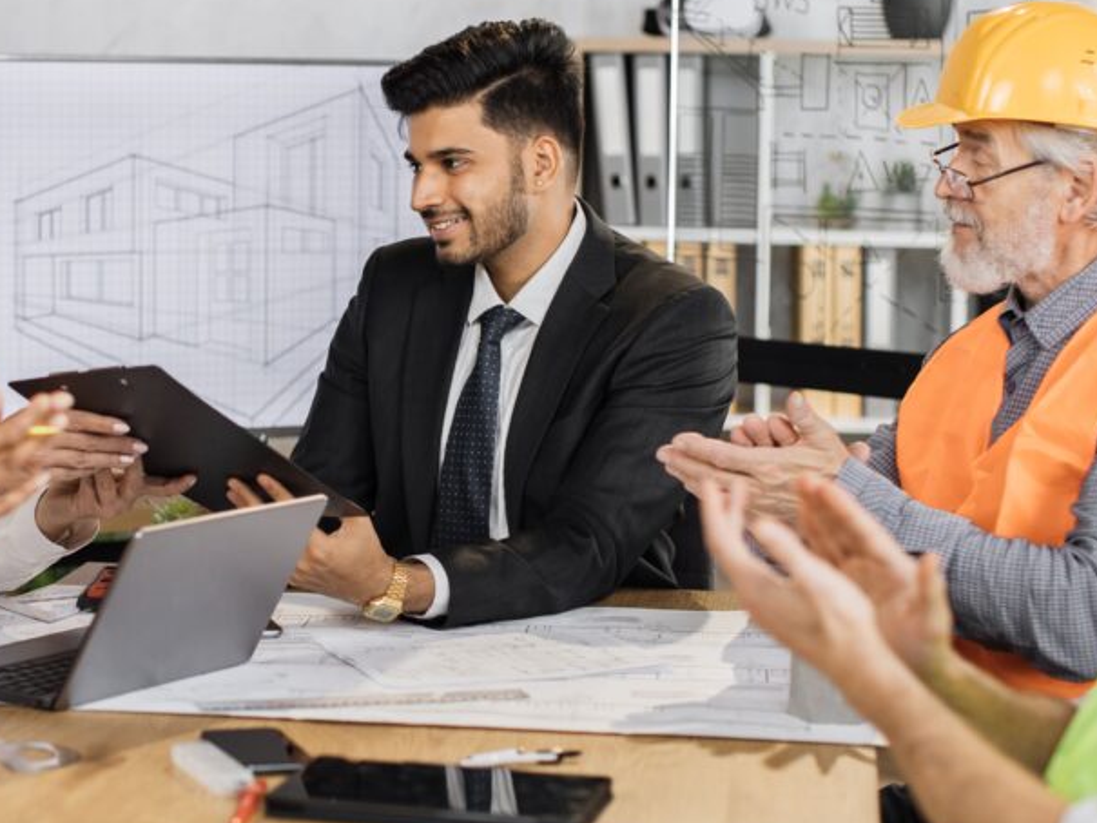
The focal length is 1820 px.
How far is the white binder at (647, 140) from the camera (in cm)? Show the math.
Opposite edges: (647, 55), (647, 226)
Actual size across the view ≈ 38.4 cm
Size in pixels = 226 - 55 = 171 px
Distance from the camera = focal length · actual size / size in pixels = 1820 · 38.4 / 171 = 408.7 cm
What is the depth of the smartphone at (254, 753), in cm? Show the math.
Opposite edges: (201, 740), (294, 741)
Actual size across the view ≈ 7.7 cm
Size in pixels = √((294 - 201)² + (741 - 740)²) = 93 px
Distance from the camera = focal length · actual size / size in pixels = 1820 · 7.7 / 93 = 150.7 cm
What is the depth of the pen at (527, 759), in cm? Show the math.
Opposite edges: (462, 759), (579, 757)
Actual size across the view ≈ 9.8 cm
Size in pixels = √((579 - 462)² + (759 - 757)²) = 117 px
Distance from the camera = focal length · actual size / size in pixels = 1820 · 9.8 / 117 = 152.4 cm
